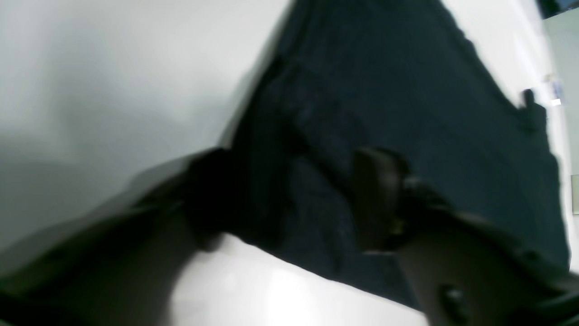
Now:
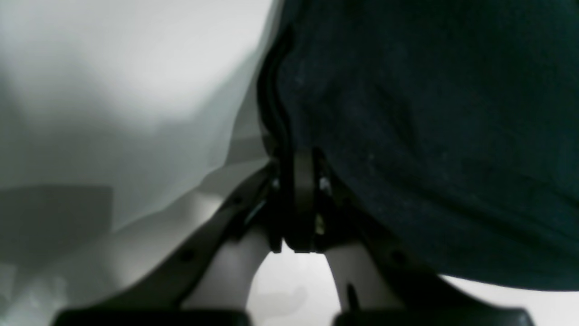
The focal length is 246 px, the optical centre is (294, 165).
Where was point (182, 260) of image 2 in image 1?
on the gripper
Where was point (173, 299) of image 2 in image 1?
on the gripper
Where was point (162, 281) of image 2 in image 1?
on the gripper
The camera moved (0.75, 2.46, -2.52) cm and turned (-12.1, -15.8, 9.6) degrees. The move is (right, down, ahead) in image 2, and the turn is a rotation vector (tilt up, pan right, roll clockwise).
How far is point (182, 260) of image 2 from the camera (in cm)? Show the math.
In image 1: it moves with the camera, so can't triangulate
Depth by eye: about 6.1 cm
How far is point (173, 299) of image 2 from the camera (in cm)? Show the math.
In image 1: it moves with the camera, so can't triangulate
Depth by eye: about 5.0 cm
